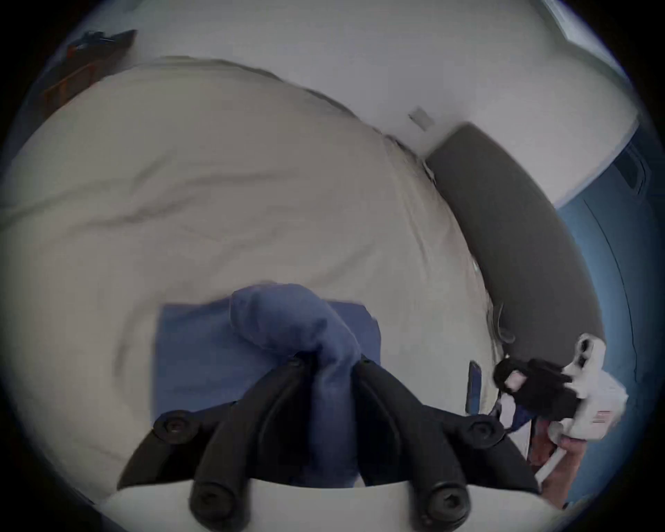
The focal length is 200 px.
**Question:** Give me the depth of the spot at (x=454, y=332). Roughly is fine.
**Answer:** roughly 16 inches

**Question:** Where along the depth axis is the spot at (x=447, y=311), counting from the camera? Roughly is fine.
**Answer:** roughly 16 inches

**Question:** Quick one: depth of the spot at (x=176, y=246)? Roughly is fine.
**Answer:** roughly 7 inches

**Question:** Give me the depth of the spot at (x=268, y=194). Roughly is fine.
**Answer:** roughly 11 inches

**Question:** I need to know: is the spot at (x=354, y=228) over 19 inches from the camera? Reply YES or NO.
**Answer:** NO

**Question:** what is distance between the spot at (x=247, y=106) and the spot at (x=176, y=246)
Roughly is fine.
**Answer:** roughly 19 inches

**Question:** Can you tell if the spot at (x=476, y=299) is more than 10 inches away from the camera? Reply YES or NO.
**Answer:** YES

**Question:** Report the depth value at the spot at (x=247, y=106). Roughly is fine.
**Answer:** roughly 15 inches

